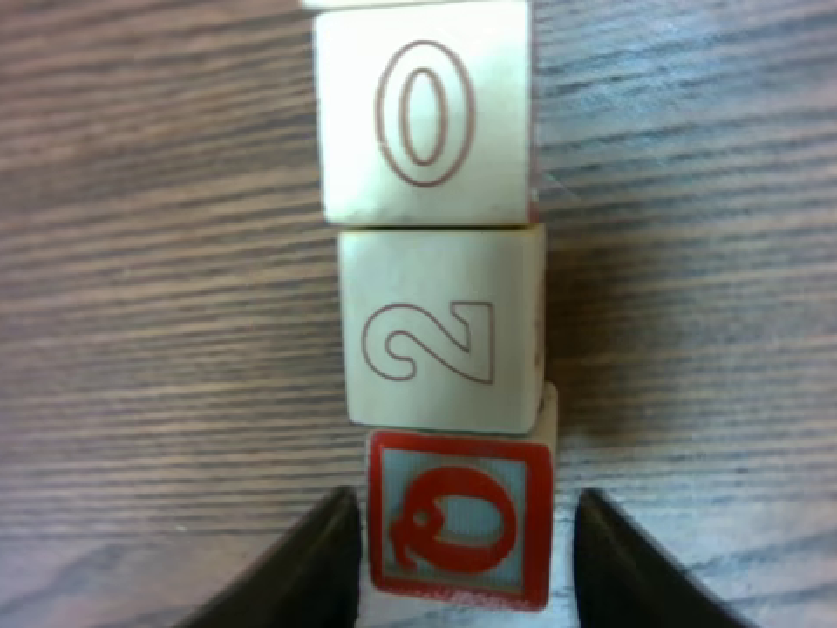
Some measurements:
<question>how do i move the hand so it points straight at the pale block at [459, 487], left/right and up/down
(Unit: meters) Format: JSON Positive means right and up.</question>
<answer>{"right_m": 0.000, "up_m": 0.010}</answer>
